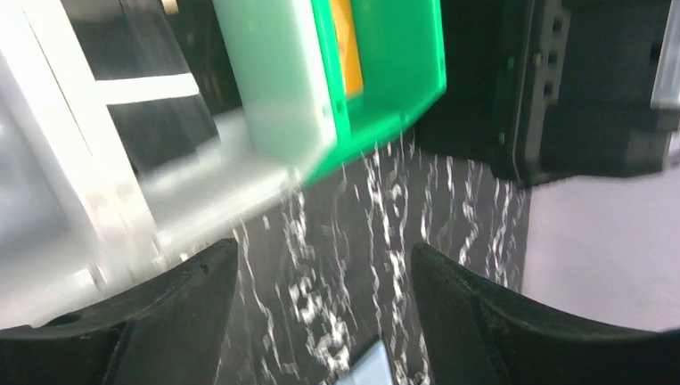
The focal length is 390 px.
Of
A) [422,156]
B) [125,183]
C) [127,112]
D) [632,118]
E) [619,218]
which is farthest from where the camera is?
[619,218]

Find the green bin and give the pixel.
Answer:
[394, 92]

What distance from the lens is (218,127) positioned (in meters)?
0.25

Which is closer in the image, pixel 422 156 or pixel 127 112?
pixel 127 112

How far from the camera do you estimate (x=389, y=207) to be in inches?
15.92

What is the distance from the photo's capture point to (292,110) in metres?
0.23

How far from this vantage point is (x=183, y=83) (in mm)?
227

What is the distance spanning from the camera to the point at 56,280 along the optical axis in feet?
0.55

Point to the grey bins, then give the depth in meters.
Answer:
(2, 172), 0.177 meters

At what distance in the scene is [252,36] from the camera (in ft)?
0.73

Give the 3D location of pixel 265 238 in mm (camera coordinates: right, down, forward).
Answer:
(-58, 36, 297)

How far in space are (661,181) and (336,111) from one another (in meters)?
0.65

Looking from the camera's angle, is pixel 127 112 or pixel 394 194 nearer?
pixel 127 112

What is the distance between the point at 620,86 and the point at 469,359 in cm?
28.6

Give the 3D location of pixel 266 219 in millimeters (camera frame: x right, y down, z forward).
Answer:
(-57, 21, 295)

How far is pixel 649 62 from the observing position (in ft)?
0.90

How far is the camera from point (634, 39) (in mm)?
278

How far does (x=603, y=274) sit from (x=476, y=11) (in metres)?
0.60

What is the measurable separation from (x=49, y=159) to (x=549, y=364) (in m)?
0.17
